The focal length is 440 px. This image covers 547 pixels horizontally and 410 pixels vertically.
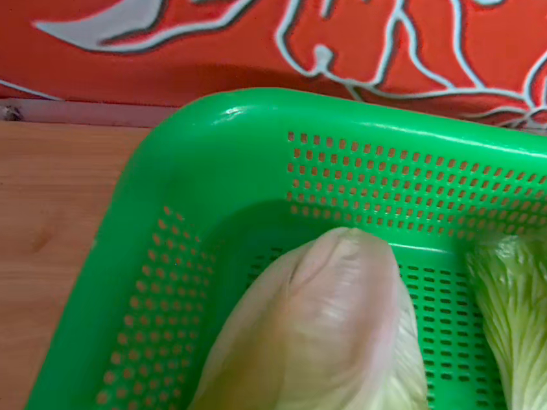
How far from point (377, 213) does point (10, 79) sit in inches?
10.94

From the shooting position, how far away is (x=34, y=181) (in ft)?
1.09

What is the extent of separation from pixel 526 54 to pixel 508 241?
0.16m

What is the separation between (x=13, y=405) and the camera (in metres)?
0.27

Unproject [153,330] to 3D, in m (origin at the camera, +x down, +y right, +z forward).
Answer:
(0.055, -0.051, 0.223)

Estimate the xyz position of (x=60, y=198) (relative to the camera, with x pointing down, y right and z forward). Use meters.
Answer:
(-0.004, -0.129, 0.327)

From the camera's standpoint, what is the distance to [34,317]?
0.966 ft

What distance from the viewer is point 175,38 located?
0.32 meters

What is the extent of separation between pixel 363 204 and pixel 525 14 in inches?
6.81

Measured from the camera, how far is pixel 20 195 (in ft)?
1.08

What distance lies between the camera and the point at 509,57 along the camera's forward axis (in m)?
0.30

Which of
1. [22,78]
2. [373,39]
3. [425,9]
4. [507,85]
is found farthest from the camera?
[22,78]

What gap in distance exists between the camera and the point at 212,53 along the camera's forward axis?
330 mm

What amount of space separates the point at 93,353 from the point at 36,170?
7.27 inches

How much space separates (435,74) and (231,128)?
180 mm

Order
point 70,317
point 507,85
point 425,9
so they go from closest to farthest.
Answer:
point 70,317 < point 425,9 < point 507,85

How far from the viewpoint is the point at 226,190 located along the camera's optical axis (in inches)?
10.38

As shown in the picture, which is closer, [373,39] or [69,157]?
[373,39]

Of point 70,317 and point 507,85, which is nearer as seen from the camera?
point 70,317

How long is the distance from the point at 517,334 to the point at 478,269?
0.04 meters

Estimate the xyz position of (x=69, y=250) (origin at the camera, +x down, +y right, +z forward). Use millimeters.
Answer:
(27, -118, 311)

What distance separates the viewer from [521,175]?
0.768 feet

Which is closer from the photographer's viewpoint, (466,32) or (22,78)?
(466,32)
